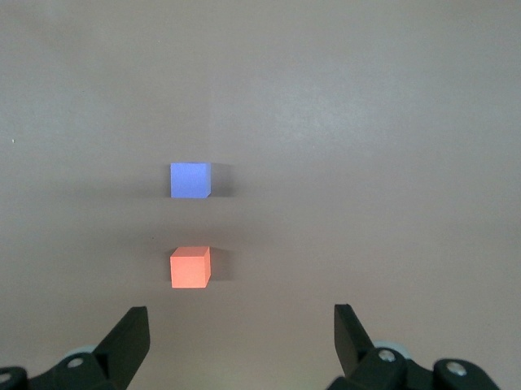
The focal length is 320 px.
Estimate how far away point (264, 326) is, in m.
0.655
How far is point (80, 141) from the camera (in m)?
0.590
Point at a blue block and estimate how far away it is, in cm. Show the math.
Position in the image: (190, 178)
Edge pixels: (171, 180), (210, 180)
Span in the image = 210 - 171 = 39 px
Physical span ≈ 6.7 cm
Distance from the camera = focal length · physical span / span in the image = 320 · 6.7 / 39 = 55.0 cm
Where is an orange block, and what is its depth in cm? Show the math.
Position in the image: (190, 270)
Edge pixels: (189, 247), (191, 286)
Span in the image = √((191 - 189)² + (286 - 247)²) = 39 px
Physical span ≈ 7.5 cm
Distance from the camera = focal length · physical span / span in the image = 320 · 7.5 / 39 = 61.5 cm
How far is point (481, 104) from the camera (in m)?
0.581
